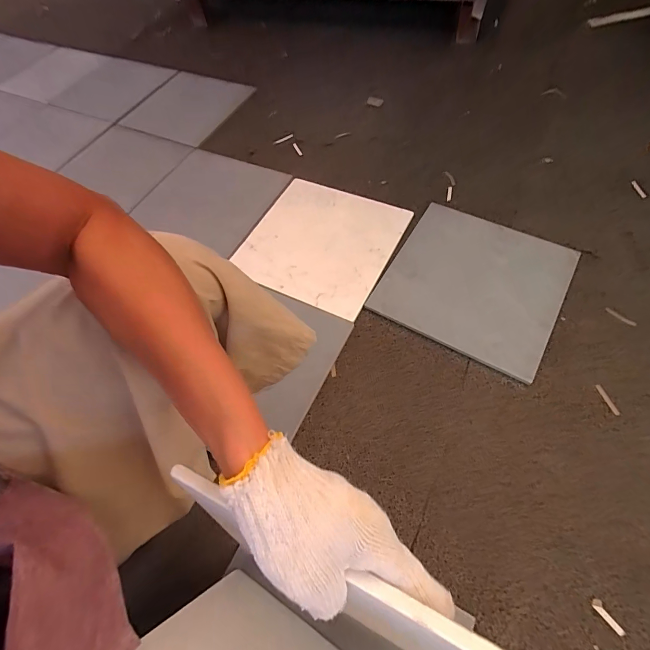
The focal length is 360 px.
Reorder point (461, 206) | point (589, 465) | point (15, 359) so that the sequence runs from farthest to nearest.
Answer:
point (461, 206), point (589, 465), point (15, 359)

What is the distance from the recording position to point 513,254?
70.0 centimetres

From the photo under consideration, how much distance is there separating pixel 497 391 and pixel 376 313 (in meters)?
0.245

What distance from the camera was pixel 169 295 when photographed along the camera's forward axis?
9.12 inches

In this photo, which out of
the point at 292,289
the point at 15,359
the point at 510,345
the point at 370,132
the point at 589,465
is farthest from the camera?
the point at 370,132

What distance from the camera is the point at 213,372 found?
0.218 meters

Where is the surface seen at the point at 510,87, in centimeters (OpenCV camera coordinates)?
(51.9, -66.4, 100.3)

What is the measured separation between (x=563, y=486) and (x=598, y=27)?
1.507 metres

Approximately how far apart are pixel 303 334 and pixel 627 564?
1.699 ft

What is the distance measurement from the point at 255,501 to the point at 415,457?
417 millimetres

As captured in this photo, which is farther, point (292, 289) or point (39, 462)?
point (292, 289)

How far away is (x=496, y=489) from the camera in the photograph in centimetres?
51.2

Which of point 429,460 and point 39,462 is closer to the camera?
point 39,462

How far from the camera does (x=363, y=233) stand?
0.773 meters

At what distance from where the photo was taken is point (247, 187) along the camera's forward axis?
2.816ft

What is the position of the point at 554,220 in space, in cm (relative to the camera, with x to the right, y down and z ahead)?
(49.6, -22.5, 77.3)

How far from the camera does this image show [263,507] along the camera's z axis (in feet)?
0.599

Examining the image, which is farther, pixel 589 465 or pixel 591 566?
pixel 589 465

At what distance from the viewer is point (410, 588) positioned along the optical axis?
0.205 m

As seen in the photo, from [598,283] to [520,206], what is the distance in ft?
0.798

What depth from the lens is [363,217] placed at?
2.615ft

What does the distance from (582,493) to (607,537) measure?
0.056 m

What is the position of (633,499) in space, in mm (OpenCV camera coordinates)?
(431, 244, 500)
